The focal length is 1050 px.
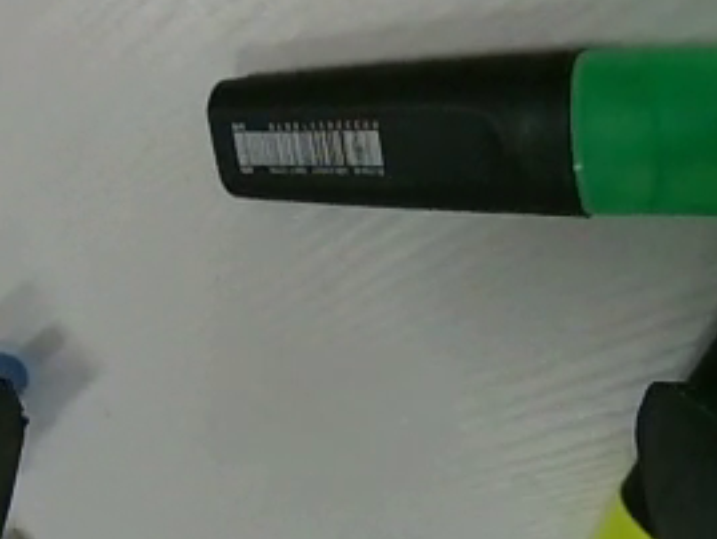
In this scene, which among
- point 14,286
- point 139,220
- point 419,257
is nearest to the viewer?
point 419,257

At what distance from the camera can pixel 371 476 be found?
233 mm

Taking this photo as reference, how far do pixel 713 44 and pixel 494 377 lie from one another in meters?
0.076

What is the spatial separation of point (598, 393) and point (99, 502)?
0.144 meters

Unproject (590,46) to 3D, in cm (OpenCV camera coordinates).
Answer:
(3.8, -3.7, 17.5)

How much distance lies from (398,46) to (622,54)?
0.043 meters

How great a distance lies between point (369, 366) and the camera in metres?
0.221

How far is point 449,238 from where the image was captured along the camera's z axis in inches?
7.90

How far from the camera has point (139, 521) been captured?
0.275m

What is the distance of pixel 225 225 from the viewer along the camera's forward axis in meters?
0.223

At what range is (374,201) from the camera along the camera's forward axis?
0.191 m

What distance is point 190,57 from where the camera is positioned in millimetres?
211

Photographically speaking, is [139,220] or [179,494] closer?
[139,220]

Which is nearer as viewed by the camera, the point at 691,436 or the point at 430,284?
the point at 691,436

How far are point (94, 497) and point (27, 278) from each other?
0.209 feet

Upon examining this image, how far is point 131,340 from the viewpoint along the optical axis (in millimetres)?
250

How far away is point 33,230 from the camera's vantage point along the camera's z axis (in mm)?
250

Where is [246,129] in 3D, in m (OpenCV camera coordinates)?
(-0.021, -0.026, 0.197)

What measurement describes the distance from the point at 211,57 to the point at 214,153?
0.067 ft

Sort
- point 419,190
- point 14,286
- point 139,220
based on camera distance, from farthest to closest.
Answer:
1. point 14,286
2. point 139,220
3. point 419,190

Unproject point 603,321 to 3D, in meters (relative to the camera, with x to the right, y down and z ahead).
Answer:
(0.045, 0.009, 0.193)

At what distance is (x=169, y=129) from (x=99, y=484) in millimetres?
106

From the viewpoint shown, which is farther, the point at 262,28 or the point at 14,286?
the point at 14,286
